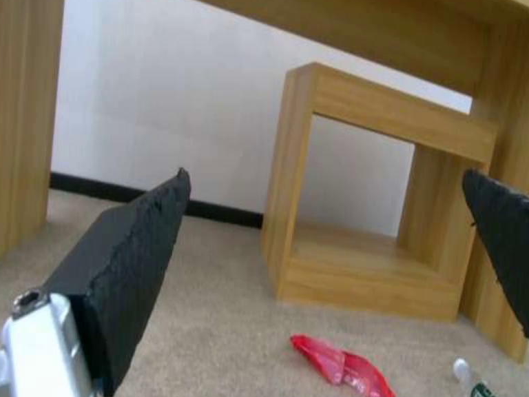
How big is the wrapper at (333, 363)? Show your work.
Real size: about 21.5 cm
Edges: (292, 345), (393, 390)
Size in pixels = sqrt((393 - 292)^2 + (390 - 345)^2) = 111 px
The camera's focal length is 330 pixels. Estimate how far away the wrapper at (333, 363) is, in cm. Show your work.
Depth = focal length * real size / size in pixels = 330 * 21.5 / 111 = 63.9 cm
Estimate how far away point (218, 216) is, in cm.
131.0
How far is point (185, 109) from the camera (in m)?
1.24
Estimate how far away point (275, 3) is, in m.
1.00
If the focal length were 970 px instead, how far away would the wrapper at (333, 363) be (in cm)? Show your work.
Depth = focal length * real size / size in pixels = 970 * 21.5 / 111 = 187.9 cm
